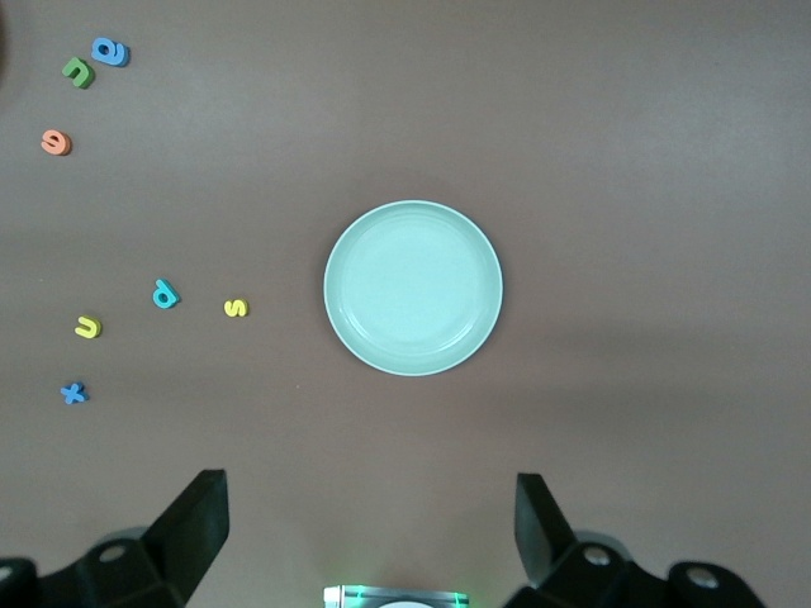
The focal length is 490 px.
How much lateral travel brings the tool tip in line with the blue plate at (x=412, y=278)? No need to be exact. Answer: 0.02 m right
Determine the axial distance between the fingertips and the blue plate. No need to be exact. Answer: 0.40 m
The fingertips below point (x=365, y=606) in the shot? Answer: no
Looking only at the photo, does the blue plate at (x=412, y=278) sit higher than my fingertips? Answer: yes
